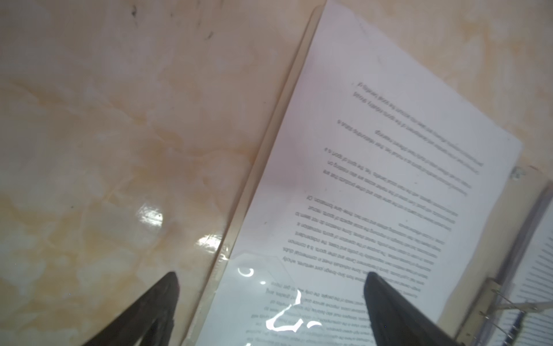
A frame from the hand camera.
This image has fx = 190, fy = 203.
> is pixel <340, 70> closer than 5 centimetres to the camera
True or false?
false
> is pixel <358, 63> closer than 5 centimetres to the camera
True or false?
false
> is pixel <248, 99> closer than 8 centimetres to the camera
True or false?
false
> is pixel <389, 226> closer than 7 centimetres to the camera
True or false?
false
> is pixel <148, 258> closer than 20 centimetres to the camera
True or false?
true
